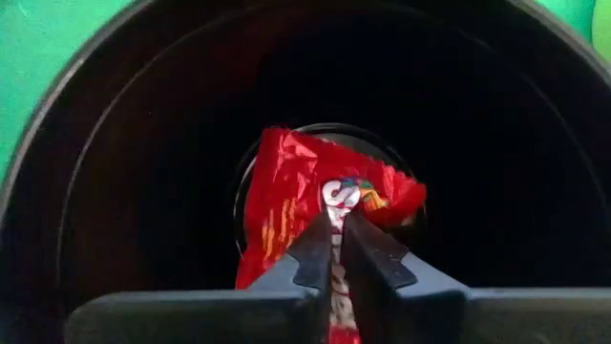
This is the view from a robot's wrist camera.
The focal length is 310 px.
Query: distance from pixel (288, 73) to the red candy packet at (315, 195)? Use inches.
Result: About 1.7 inches.
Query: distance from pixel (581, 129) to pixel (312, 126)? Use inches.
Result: About 3.9 inches.
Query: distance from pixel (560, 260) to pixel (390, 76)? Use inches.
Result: About 2.9 inches.
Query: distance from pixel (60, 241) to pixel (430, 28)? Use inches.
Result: About 4.3 inches.
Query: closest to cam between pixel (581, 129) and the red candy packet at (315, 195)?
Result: Going with pixel (581, 129).
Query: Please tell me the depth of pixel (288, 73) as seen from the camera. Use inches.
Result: It's about 4.2 inches away.
